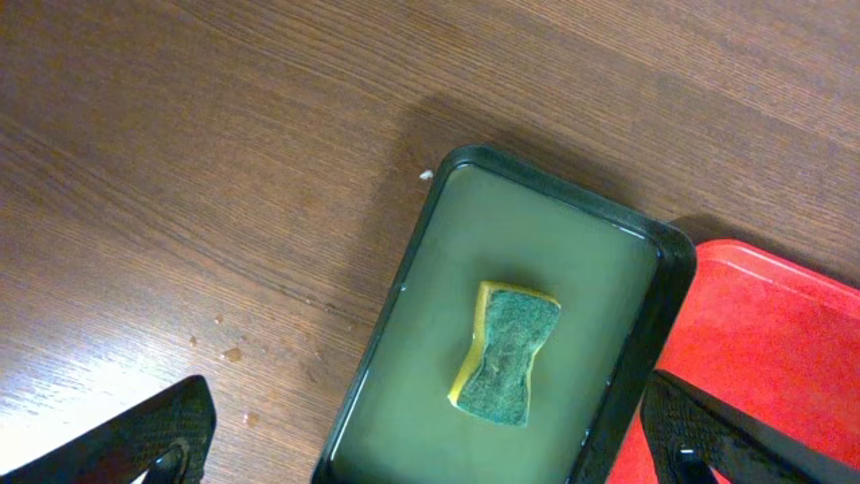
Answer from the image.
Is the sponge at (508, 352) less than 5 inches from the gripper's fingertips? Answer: No.
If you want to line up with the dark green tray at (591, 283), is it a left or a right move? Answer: Hmm, right.
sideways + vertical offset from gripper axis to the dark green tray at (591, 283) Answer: Shift 4.7 inches right and 3.9 inches down.
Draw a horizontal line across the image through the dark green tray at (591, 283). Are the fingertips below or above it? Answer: The fingertips appear below the dark green tray at (591, 283) in the image.
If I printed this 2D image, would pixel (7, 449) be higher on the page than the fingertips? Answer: No.
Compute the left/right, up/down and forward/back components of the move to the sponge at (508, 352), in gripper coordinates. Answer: It's 2.1 inches right, 5.1 inches down and 6.6 inches forward.
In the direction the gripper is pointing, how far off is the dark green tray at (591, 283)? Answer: Around 8.3 inches to go.
